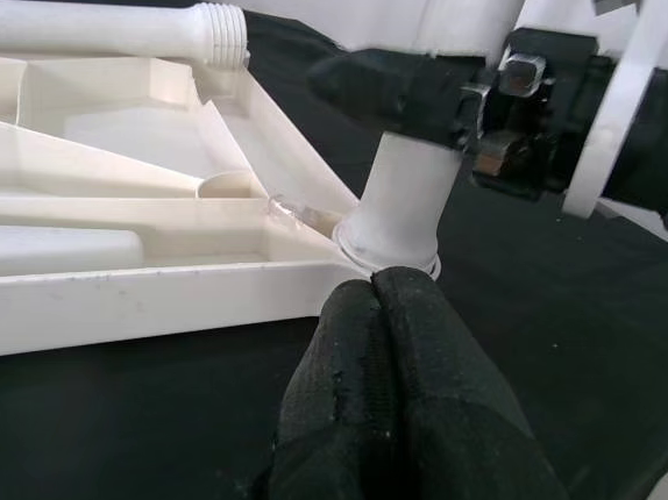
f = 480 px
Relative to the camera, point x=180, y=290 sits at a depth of 19.6 cm.
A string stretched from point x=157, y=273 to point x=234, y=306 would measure 3.9 cm.
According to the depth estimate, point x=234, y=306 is 21.3 cm from the camera.
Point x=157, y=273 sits 18.7 cm from the camera.
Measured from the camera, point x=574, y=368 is 26.5 cm away.
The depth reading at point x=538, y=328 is 28.6 cm.
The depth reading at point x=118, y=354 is 19.6 cm.
